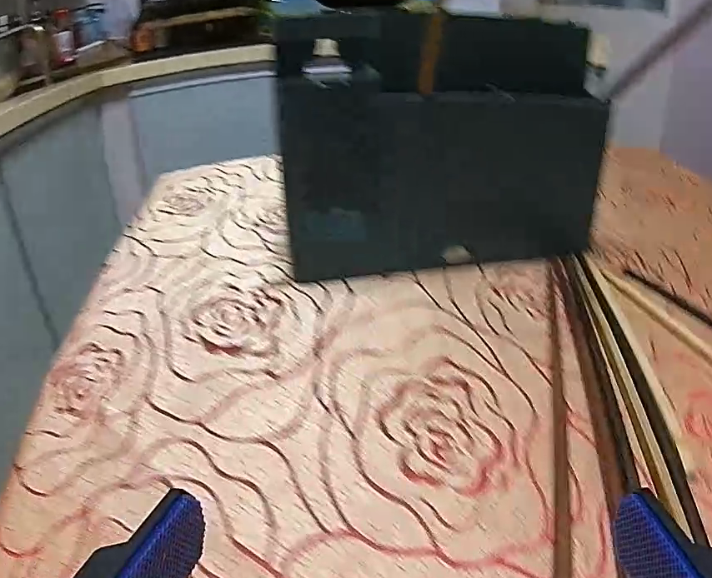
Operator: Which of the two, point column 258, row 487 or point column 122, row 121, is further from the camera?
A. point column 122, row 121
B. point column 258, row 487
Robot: A
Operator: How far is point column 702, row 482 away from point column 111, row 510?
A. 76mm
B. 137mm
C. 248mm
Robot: C
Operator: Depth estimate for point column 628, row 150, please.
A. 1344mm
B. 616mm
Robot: B
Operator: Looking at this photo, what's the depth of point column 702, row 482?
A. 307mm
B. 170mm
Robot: B
